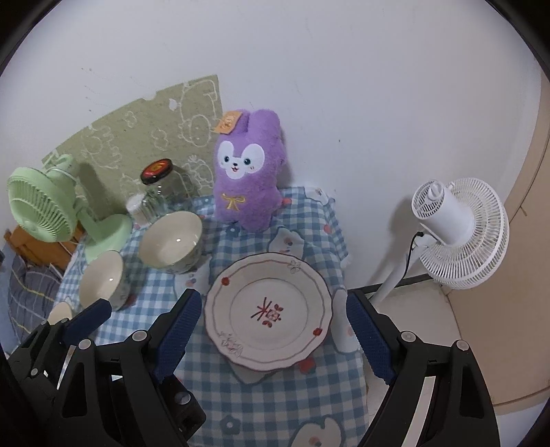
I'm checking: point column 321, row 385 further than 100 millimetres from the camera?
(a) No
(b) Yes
b
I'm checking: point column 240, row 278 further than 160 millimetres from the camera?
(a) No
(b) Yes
b
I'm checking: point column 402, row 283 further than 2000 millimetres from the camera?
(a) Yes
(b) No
b
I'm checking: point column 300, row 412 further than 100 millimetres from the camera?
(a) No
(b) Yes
b
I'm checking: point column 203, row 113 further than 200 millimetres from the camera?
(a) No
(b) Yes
b
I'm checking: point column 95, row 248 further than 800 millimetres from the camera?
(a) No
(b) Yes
a
